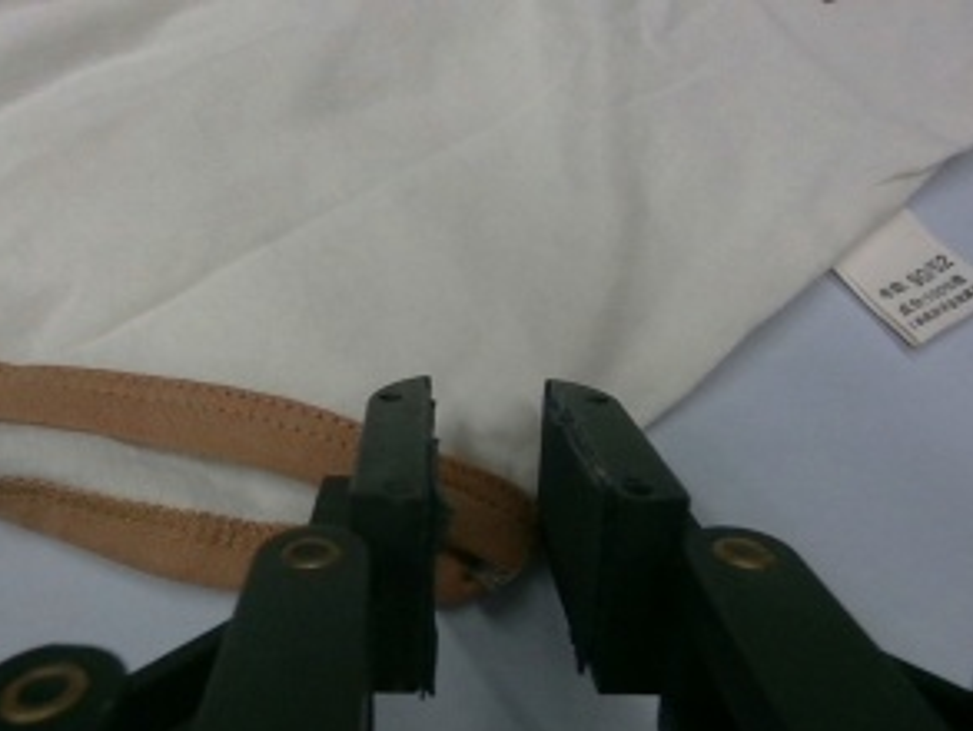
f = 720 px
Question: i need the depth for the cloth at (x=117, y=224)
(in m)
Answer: 0.151 metres

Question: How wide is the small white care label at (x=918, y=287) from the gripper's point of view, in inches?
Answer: 0.9 inches

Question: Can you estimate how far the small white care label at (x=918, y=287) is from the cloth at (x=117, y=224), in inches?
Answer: 6.4 inches

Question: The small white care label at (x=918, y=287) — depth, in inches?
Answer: 5.6 inches

